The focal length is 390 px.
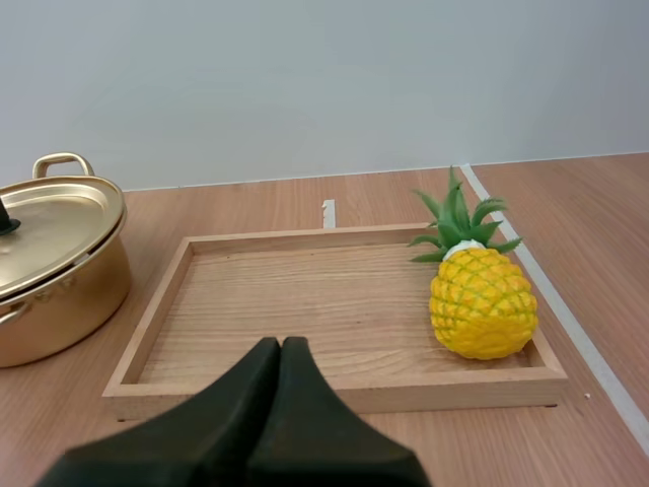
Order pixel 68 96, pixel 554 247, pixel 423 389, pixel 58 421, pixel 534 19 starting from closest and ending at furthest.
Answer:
pixel 423 389
pixel 58 421
pixel 554 247
pixel 534 19
pixel 68 96

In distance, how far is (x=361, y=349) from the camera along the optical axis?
25.6 cm

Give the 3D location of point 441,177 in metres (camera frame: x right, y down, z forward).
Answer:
(0.133, -0.082, 0.455)

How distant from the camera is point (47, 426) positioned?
238 mm

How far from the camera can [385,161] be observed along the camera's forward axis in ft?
1.542

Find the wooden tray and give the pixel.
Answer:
(336,383)

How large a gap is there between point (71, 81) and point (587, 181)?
559 millimetres

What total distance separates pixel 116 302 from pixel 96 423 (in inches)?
3.91

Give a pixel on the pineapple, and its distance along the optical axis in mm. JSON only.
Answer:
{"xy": [482, 302], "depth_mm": 210}

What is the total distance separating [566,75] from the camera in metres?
0.407

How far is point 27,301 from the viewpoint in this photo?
24.2 centimetres

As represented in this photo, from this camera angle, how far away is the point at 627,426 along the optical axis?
211 millimetres

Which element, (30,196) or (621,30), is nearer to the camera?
(30,196)

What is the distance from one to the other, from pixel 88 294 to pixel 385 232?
0.764ft

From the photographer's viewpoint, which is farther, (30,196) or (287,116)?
(287,116)

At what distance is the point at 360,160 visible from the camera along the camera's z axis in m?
0.469

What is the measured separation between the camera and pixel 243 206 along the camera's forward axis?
43.6 centimetres

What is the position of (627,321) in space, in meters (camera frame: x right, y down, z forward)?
(0.206, 0.051, 0.267)

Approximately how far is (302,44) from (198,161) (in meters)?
0.182
